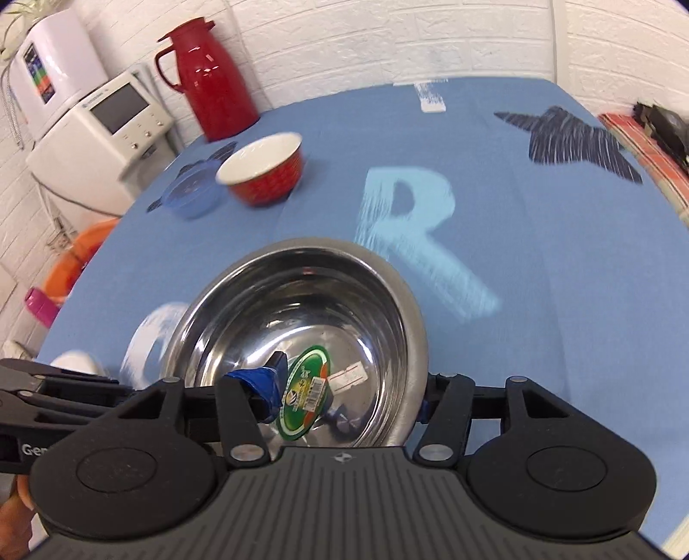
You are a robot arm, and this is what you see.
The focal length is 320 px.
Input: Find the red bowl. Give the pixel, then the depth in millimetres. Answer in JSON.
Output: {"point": [263, 172], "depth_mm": 318}
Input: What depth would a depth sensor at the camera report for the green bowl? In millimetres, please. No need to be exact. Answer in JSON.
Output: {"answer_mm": null}
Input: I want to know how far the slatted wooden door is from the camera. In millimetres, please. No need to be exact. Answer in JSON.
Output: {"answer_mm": null}
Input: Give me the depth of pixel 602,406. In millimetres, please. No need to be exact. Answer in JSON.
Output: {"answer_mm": 140}
